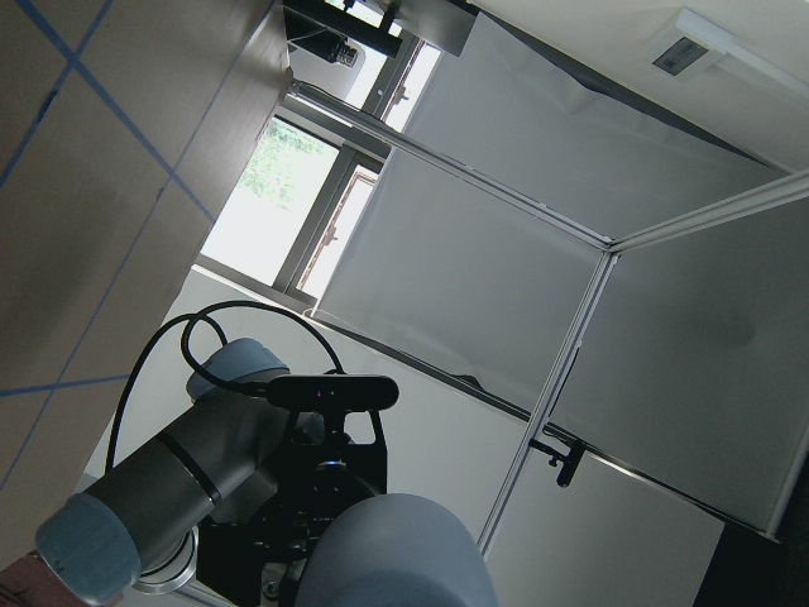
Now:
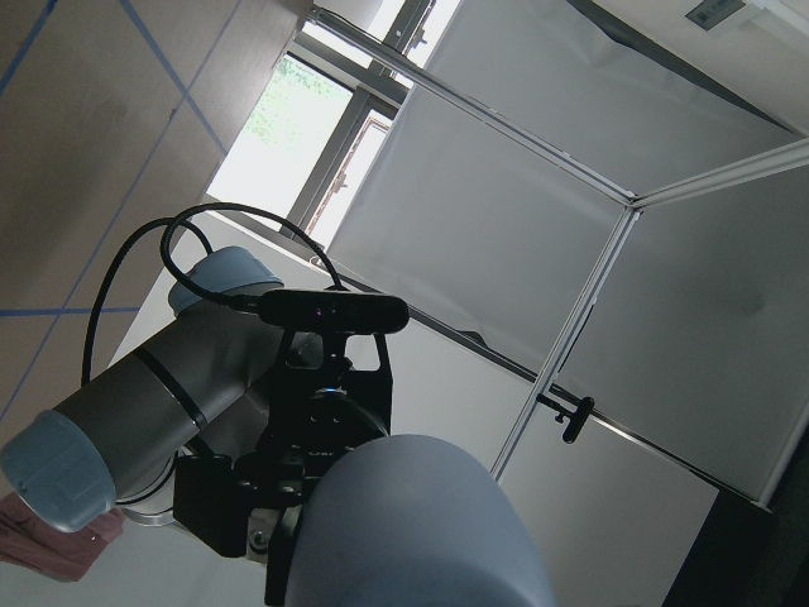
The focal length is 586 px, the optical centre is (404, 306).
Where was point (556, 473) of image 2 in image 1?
[560, 515]
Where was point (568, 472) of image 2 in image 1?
[571, 513]
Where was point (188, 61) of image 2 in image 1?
[174, 145]
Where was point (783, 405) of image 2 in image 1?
[782, 433]
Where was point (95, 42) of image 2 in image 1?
[84, 140]
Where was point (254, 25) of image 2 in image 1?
[236, 105]
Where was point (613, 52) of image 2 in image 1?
[587, 99]
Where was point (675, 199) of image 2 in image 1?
[648, 244]
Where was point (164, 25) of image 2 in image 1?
[149, 117]
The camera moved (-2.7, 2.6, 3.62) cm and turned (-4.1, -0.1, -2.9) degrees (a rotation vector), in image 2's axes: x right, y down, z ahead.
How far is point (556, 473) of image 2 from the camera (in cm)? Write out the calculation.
In image 1: (560, 515)
Lens distortion: small
With the camera's turn undone = (560, 515) rotated by (4.1, 0.1, 2.9) degrees = (548, 476)
Disparity in x = 548 − 556 = -8 px, too small to triangulate
Estimated depth ≈ 271.9 cm
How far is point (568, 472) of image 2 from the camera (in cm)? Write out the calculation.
In image 1: (571, 513)
Lens distortion: small
With the camera's turn undone = (571, 513) rotated by (4.1, 0.1, 2.9) degrees = (559, 475)
Disparity in x = 559 − 568 = -9 px, too small to triangulate
Estimated depth ≈ 272.5 cm
